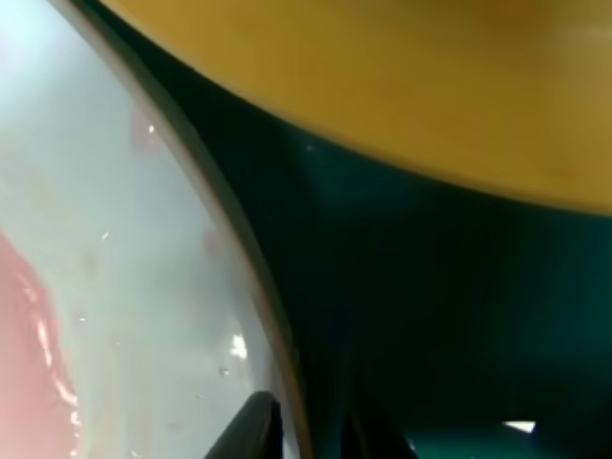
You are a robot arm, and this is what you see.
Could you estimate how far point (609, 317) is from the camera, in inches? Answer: about 3.3 inches
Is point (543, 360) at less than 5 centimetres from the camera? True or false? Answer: false
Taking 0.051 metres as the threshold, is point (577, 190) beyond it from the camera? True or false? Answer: true
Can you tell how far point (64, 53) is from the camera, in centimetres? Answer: about 8.7 centimetres
